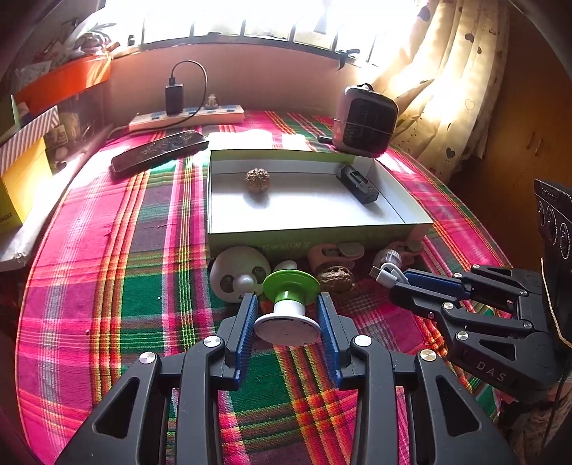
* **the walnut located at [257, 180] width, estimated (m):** 0.027
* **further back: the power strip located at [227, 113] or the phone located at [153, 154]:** power strip
